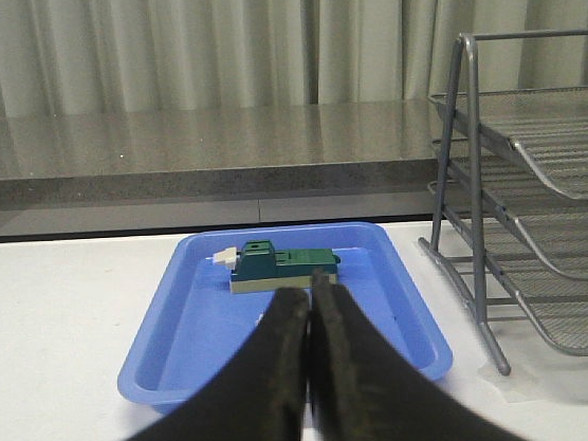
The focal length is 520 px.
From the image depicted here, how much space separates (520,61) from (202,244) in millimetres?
976

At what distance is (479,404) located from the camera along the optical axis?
404 millimetres

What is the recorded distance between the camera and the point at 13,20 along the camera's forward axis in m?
1.24

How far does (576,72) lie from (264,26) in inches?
30.36

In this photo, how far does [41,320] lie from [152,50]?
0.87 meters

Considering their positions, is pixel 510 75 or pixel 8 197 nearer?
pixel 8 197

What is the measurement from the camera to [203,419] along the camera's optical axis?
2.75 inches

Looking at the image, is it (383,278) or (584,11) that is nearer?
(383,278)

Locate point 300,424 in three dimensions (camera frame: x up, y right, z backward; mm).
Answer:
(-35, 1, -91)

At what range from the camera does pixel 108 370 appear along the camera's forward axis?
0.48 meters

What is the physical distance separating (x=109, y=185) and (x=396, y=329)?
463mm

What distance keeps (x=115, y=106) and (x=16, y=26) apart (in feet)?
0.94

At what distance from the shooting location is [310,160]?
2.465ft

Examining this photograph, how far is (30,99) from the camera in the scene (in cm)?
130.3

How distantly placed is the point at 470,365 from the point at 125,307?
0.36 meters

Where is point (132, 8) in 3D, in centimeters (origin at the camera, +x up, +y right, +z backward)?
(49.4, -37.6, -121.2)

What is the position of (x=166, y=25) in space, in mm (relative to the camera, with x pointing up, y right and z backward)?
(457, -299, -1216)

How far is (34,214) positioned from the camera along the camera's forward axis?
0.77 meters

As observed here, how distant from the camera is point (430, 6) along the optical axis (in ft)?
3.88

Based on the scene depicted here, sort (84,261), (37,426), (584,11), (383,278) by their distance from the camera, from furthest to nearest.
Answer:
(584,11) > (84,261) > (383,278) > (37,426)

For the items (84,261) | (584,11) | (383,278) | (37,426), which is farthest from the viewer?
(584,11)

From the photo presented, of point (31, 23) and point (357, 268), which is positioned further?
point (31, 23)

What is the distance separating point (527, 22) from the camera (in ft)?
4.00
